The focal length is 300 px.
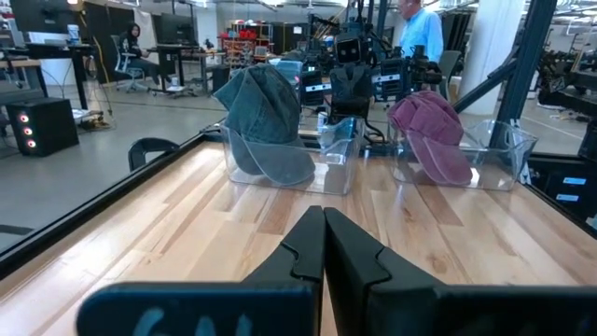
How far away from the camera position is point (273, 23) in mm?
3572

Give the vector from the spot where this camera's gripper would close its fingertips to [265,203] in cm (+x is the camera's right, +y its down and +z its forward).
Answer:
(-6.5, 3.1, 36.2)

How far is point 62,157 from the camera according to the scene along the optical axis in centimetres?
265.5

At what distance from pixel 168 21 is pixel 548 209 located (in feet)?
14.616

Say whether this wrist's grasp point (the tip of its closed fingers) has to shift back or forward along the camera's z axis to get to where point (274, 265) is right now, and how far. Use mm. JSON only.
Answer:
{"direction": "back", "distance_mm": 45}

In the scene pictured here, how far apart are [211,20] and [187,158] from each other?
3.849 meters

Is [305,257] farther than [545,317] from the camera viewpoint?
Yes

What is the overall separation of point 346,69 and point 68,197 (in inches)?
90.01

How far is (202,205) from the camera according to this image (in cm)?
45.3

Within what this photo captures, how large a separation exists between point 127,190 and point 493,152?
62.9 centimetres

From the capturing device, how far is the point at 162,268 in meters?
0.331

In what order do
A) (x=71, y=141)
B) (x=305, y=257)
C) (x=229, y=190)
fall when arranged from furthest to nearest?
1. (x=71, y=141)
2. (x=229, y=190)
3. (x=305, y=257)

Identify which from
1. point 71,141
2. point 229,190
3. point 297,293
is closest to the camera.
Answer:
point 297,293

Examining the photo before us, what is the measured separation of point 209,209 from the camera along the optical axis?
0.446 m

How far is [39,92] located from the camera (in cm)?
298.6

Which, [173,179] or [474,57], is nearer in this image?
[173,179]

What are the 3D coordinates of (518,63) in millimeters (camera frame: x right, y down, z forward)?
(438, -215, 601)

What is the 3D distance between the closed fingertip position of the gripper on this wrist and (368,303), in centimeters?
5.0

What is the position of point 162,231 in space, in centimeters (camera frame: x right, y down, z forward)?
(-17.9, 7.9, 39.1)

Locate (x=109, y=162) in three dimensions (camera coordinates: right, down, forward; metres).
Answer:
(-1.654, -0.070, 2.592)

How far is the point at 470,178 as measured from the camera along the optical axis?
55.8 cm

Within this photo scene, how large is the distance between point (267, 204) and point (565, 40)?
394.0 cm

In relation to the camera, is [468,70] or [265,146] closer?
[265,146]

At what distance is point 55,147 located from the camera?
2802 millimetres

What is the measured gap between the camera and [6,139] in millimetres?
2988

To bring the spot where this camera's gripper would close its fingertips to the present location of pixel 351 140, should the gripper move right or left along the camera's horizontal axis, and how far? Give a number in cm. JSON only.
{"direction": "right", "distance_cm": 7.8}

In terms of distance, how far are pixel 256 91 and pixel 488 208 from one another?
0.430 meters
